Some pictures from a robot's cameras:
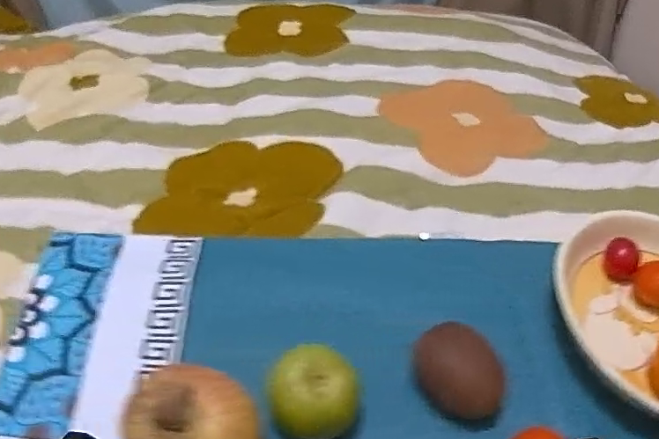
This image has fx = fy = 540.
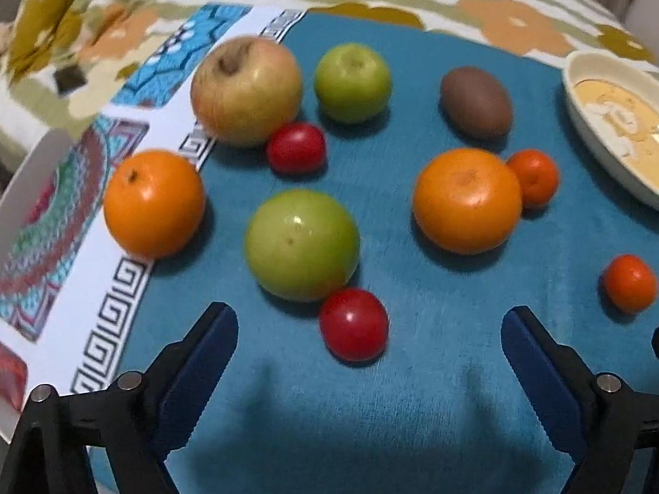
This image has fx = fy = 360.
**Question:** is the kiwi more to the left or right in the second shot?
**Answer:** right

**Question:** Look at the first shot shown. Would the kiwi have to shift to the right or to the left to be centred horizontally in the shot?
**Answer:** left

